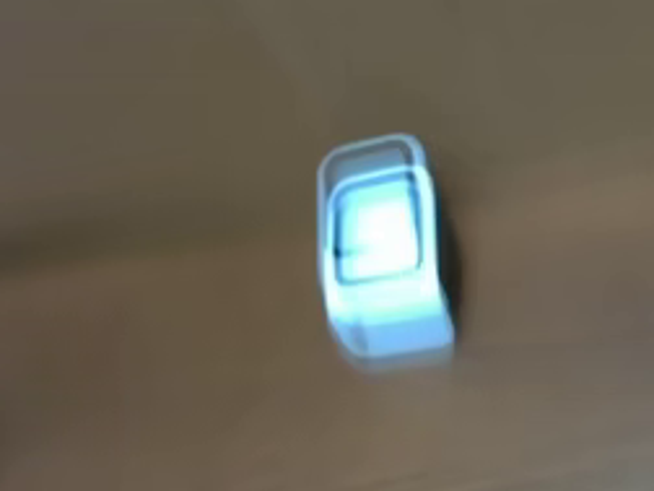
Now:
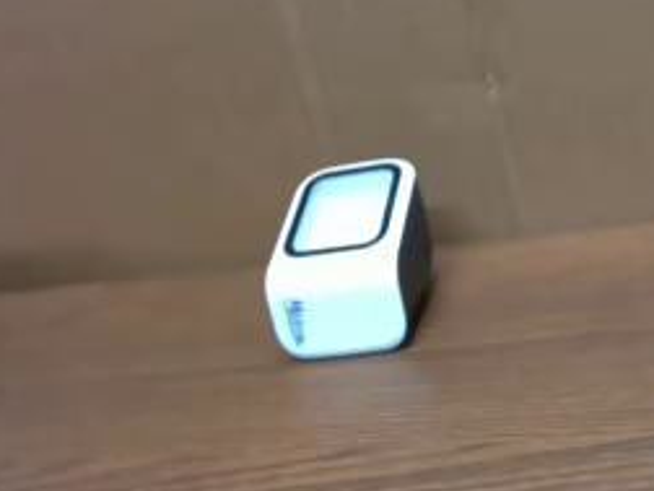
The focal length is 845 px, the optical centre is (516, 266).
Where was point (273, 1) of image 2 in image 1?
[257, 22]
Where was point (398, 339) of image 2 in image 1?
[448, 345]
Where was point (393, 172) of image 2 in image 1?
[411, 180]
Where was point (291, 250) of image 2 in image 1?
[342, 277]
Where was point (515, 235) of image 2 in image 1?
[520, 186]
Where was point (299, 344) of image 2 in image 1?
[364, 350]
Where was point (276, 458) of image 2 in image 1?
[382, 478]
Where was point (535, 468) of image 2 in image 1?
[592, 485]
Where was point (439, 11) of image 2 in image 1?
[425, 19]
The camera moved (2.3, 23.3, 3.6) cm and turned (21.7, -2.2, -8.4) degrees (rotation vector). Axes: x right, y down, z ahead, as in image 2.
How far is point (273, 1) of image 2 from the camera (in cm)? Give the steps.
In image 1: (257, 22)
Lens distortion: small
With the camera's turn undone = (257, 22) rotated by (-21.7, 2.2, 8.4) degrees = (316, 318)
Disparity in y = 318 - 1 = 317 px
Pixels from centre = 318 - 266 = 52 px
Depth = (focal length × move down - pixels from centre × move ahead) / disparity = (845 × 23.3 - 52 × 3.6) / 317 = (19688.5 - 187.2) / 317 = 19501.3 / 317 = 61.5 cm
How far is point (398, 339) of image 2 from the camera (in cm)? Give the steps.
In image 1: (448, 345)
Lens distortion: small
With the camera's turn undone = (448, 345) rotated by (-21.7, 2.2, 8.4) degrees = (437, 685)
Disparity in y = 685 - 339 = 346 px
Pixels from centre = 685 - 266 = 419 px
Depth = (focal length × move down - pixels from centre × move ahead) / disparity = (845 × 23.3 - 419 × 3.6) / 346 = (19688.5 - 1508.4) / 346 = 18180.1 / 346 = 52.5 cm
